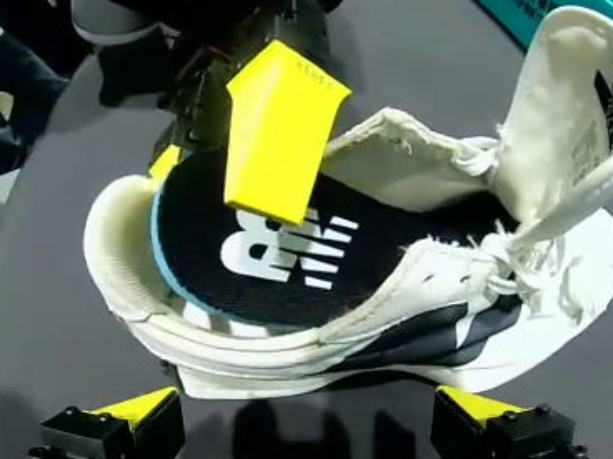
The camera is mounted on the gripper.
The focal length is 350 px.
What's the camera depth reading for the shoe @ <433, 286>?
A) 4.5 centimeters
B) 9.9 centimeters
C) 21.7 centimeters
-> B)
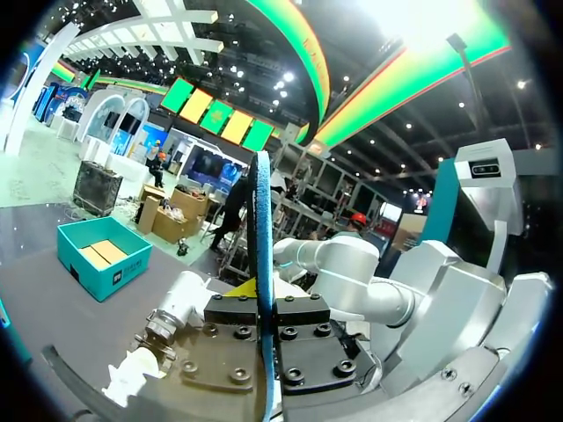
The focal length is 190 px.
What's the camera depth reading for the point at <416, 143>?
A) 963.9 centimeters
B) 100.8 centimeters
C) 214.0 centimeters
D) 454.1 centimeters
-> D)
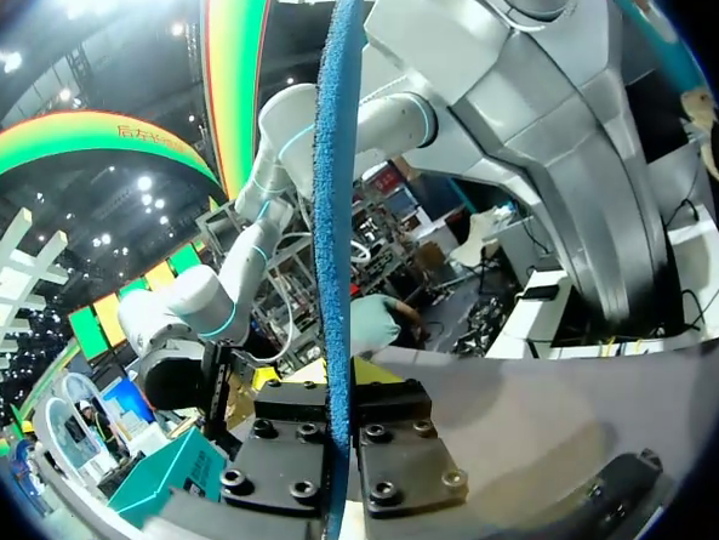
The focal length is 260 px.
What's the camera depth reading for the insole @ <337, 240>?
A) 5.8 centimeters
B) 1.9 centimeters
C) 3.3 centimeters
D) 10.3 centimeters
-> A)
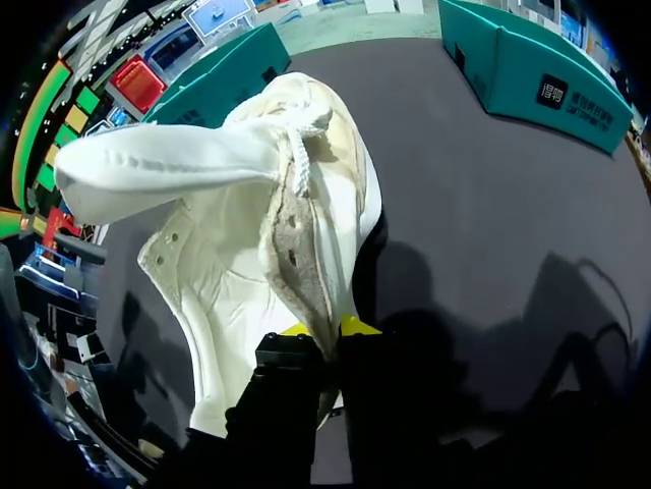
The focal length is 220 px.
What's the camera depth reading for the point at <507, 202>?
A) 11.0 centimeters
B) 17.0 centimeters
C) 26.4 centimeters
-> B)
